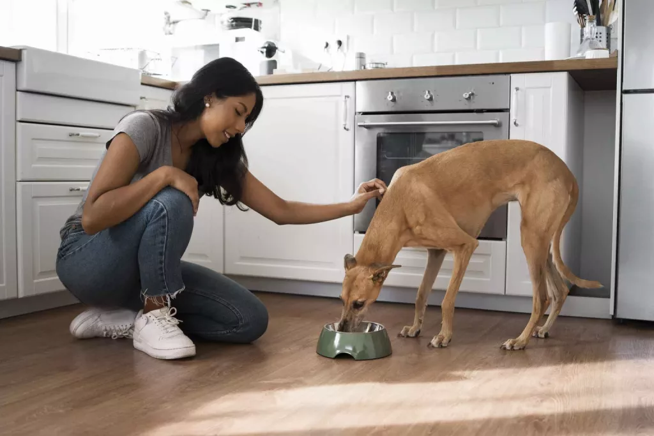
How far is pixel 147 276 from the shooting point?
84.3 inches

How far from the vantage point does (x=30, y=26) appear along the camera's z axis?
3.83 meters

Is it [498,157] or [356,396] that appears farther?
[498,157]

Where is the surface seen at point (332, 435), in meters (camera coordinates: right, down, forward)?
(0.01, 0.50, 1.53)

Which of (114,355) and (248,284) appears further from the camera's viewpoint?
(248,284)

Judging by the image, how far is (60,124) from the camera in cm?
299

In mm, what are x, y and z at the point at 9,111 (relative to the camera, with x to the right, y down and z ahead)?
(-1332, -448, 2768)

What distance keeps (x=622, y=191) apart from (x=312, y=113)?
152 centimetres

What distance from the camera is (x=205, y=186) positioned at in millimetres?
2359

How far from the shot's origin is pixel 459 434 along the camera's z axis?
154 cm

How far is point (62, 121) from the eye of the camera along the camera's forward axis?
2977 mm

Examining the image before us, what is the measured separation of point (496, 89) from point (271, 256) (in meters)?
1.44

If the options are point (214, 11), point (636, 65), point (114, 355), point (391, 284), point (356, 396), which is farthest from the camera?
point (214, 11)

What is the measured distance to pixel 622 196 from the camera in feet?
9.24

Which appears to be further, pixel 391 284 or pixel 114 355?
pixel 391 284

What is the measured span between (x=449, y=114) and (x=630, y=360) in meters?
1.37

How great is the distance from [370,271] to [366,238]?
0.53 ft

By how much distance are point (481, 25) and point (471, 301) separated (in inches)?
64.2

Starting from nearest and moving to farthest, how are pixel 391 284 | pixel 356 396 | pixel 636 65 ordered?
pixel 356 396 → pixel 636 65 → pixel 391 284

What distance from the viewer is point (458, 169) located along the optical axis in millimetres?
2473

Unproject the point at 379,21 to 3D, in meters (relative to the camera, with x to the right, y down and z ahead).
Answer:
(0.32, -1.20, 4.04)

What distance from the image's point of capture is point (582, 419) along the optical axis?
1.64 meters

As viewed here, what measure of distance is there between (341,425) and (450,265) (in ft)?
5.54
